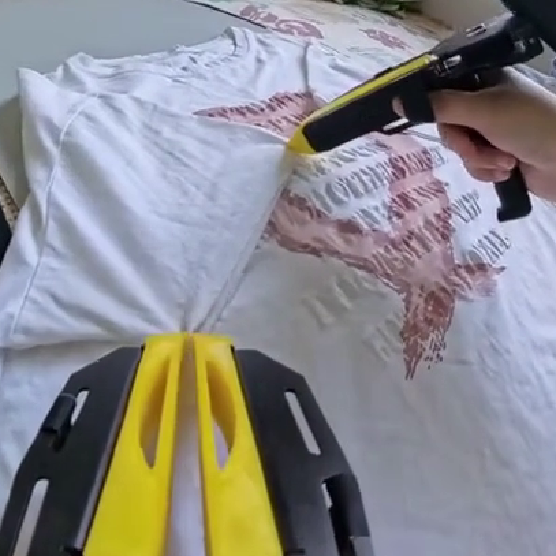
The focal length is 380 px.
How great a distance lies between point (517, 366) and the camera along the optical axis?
0.253 m

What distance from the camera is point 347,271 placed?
26.3 centimetres

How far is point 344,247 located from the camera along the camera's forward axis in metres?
0.276

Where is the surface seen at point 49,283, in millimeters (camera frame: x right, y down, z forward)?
(-137, 0, 206)

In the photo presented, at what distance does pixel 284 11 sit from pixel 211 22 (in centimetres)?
35.6

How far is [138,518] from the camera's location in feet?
0.192

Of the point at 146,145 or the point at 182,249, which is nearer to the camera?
the point at 182,249

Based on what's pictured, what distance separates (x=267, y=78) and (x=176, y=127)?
0.171m

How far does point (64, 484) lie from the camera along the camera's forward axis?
0.199 ft

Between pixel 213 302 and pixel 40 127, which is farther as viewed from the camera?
pixel 40 127

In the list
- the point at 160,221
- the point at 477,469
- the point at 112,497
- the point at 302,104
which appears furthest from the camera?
the point at 302,104

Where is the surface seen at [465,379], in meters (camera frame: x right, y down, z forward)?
(0.124, 0.061, 0.234)

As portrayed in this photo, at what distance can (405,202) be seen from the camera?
329mm

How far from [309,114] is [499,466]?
1.178 ft

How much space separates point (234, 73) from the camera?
0.437 metres

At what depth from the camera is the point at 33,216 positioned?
0.768 feet

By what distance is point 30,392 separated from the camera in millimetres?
163

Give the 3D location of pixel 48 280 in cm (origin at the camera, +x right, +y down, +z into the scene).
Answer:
(-13.8, -0.1, 20.6)

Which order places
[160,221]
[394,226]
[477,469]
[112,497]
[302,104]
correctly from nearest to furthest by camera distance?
[112,497] → [477,469] → [160,221] → [394,226] → [302,104]

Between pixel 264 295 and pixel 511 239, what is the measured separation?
27.1cm

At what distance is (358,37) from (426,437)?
2.842 feet

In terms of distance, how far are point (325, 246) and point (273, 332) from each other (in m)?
0.083
